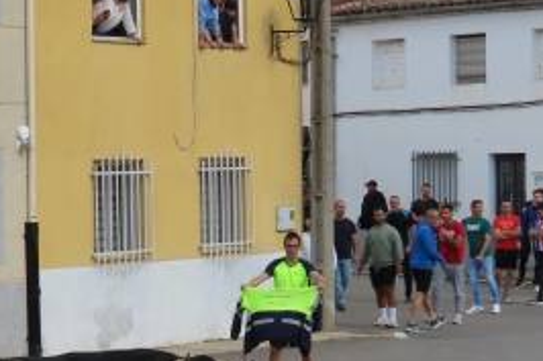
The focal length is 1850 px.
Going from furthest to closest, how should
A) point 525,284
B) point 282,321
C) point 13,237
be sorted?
point 525,284
point 13,237
point 282,321

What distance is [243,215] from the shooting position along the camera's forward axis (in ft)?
82.1

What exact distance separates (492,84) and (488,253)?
1176 cm

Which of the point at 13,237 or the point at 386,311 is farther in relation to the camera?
the point at 386,311

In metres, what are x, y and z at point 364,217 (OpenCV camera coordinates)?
(1.43, 0.57, 28.83)

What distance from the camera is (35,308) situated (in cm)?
2148

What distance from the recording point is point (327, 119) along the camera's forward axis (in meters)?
25.1

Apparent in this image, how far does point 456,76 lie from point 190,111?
17.4 meters

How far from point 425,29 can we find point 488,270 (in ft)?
43.7

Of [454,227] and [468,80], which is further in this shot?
[468,80]

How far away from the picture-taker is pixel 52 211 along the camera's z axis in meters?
21.9

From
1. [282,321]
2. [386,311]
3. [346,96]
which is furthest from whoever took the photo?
[346,96]

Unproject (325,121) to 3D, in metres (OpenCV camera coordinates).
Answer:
(0.72, -0.79, 25.04)

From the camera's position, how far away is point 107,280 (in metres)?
22.7

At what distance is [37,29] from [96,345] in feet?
12.9

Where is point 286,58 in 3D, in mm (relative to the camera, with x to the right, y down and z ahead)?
(207, -1683, 25663)

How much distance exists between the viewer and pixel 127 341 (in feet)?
75.3

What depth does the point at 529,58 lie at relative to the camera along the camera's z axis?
39.2 metres

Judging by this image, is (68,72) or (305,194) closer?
(68,72)

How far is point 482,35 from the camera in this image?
40.2 metres

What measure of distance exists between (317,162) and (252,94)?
1270 mm

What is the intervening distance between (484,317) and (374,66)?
15.3m

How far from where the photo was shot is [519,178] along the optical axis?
39.7m
